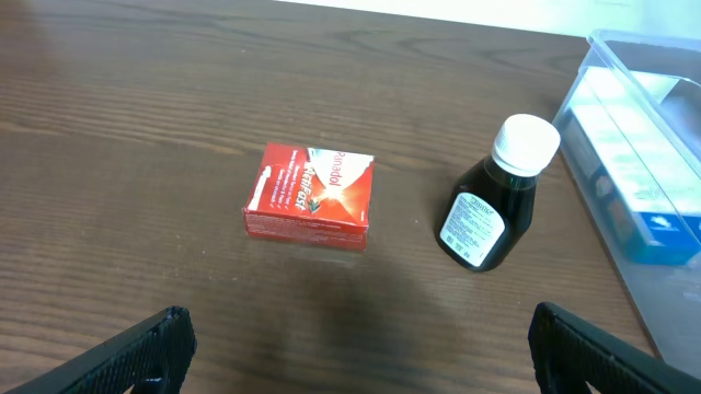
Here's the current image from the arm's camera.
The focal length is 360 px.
Is the container located at (627, 122) further left than the gripper is?
no
Left or right: which way must the jaws travel to line up with the white cap?
right
How far off is the red box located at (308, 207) from the hand's fingertips? Use centimeters. Roughly is fine.
15
Measured only along the gripper's pointing direction, how far away from the fingertips is the container located at (627, 122)? Use centimeters. Roughly is fine.
21
